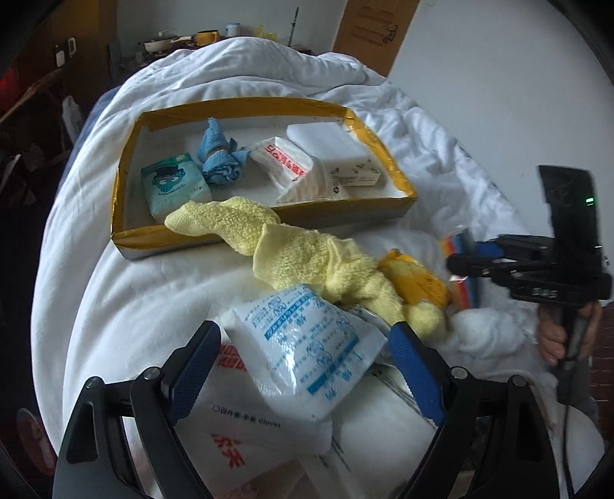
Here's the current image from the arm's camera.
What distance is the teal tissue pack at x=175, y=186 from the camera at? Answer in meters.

The depth is 0.176 meters.

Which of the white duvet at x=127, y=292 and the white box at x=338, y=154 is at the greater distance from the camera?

Looks like the white box.

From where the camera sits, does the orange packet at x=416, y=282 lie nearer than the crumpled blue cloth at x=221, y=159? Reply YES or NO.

YES

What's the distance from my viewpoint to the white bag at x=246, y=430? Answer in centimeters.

I'd say 7.8 centimeters.

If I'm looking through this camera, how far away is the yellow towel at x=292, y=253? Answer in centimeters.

It's 14.5 centimeters away.

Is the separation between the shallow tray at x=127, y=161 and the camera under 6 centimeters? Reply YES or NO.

NO

